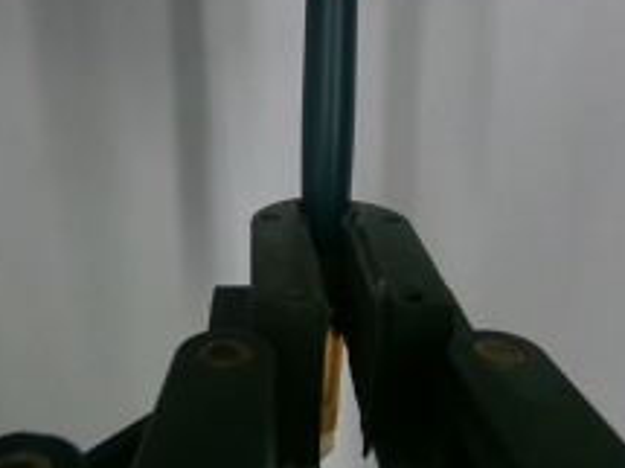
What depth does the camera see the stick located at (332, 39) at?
0.09m
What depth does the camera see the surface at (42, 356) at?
0.17m
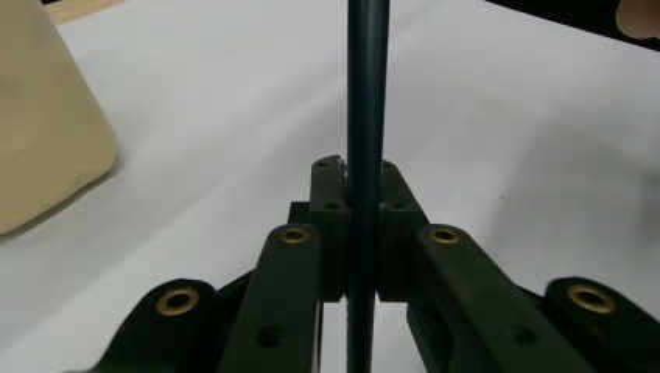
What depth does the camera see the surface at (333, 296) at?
0.08m
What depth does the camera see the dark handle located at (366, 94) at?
0.06m
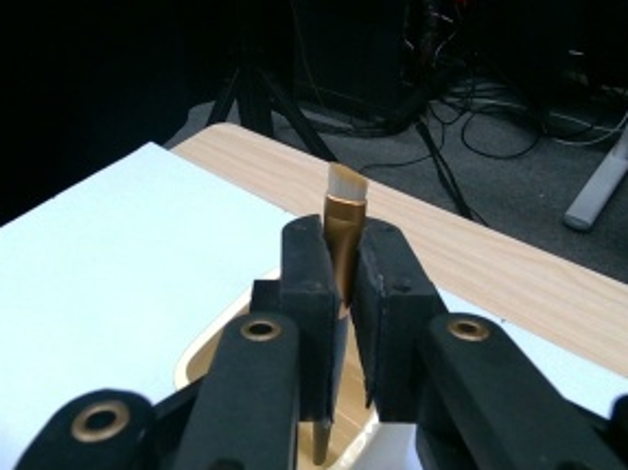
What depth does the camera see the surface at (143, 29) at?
1.07m
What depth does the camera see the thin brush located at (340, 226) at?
0.10m
